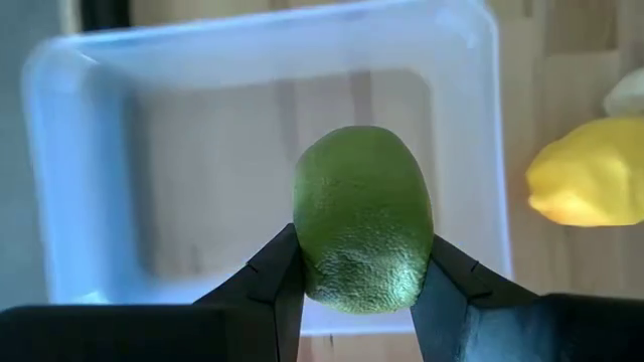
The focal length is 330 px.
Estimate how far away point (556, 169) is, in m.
0.14
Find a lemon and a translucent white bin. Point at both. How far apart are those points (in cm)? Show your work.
Lemon: at (585, 174), depth ≈ 13.4 cm
Translucent white bin: at (179, 111), depth ≈ 18.3 cm
Offset in the image plane ≈ 19.3 cm
Depth offset = 18.3 − 13.4 = 4.9 cm
Straight-line distance = √(offset in the image plane² + depth offset²) = √(19.3² + 4.9²) = 19.9 cm
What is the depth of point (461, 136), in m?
0.18
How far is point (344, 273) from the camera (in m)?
0.08
